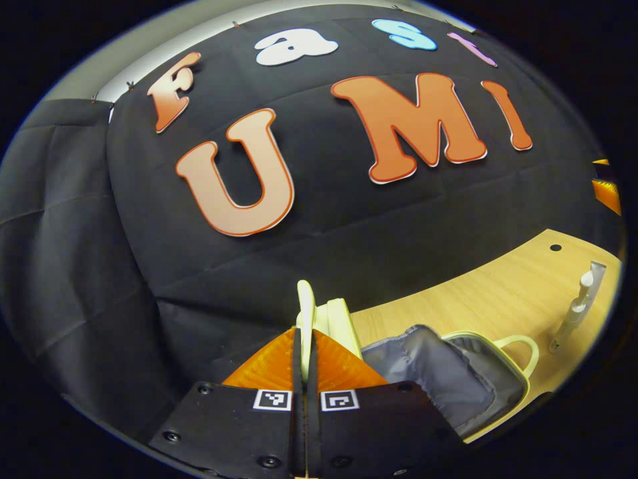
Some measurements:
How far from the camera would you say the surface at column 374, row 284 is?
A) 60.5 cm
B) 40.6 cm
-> A) 60.5 cm
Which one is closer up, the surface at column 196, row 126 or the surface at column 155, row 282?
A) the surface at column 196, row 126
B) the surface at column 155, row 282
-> A) the surface at column 196, row 126
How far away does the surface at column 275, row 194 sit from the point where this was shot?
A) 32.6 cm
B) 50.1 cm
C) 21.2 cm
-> B) 50.1 cm
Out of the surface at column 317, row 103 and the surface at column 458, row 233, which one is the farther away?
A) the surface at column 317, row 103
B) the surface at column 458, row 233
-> B) the surface at column 458, row 233
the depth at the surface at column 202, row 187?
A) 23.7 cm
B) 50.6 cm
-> B) 50.6 cm
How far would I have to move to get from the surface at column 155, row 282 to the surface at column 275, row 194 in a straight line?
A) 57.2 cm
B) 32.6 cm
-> A) 57.2 cm
